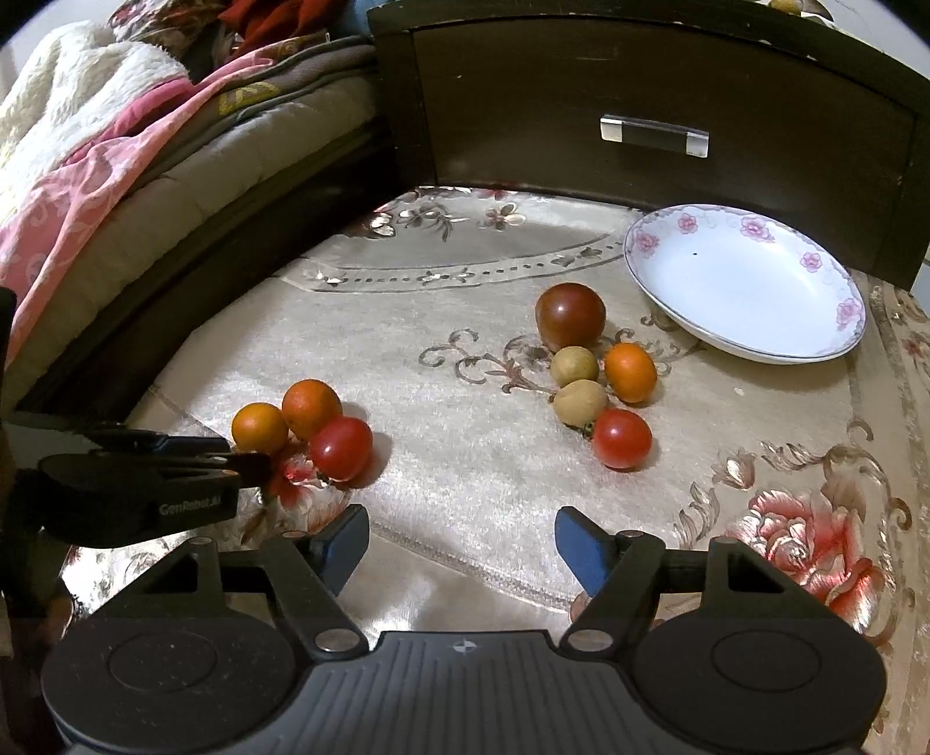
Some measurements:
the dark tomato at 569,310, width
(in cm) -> 4.1 centimetres
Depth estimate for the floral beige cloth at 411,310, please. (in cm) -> 30.1 centimetres
